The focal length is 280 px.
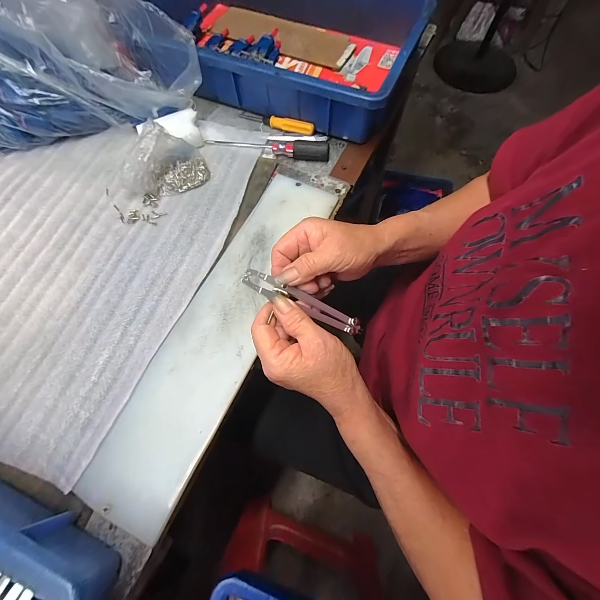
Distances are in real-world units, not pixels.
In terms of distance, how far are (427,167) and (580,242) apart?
1455 millimetres

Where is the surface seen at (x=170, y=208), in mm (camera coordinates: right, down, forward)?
(-169, -119, 365)

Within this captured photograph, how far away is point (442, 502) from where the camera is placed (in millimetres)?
200

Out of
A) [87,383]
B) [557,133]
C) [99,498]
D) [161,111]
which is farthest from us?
[161,111]

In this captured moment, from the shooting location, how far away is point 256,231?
342mm

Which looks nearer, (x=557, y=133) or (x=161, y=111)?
(x=557, y=133)

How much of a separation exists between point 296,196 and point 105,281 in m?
0.252

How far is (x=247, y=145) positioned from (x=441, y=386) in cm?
39.4

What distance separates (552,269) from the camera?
0.160 m

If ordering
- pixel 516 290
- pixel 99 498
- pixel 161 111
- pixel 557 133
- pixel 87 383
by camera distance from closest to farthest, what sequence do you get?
pixel 516 290 < pixel 557 133 < pixel 99 498 < pixel 87 383 < pixel 161 111

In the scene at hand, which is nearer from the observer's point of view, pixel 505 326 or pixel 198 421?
pixel 505 326

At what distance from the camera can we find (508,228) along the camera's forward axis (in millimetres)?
203

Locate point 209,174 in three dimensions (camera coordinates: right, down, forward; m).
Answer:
(-0.125, -0.173, 0.384)

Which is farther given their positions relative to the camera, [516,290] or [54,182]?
[54,182]

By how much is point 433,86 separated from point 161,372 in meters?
2.134

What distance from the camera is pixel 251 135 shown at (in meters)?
0.417

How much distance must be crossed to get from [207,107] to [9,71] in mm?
240

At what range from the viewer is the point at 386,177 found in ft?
3.901

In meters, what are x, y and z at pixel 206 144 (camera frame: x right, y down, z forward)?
(-0.136, -0.226, 0.405)

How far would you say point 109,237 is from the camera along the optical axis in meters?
0.346

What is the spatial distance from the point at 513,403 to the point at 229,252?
28.9 cm

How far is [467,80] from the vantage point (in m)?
1.870

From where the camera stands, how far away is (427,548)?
19.8 cm
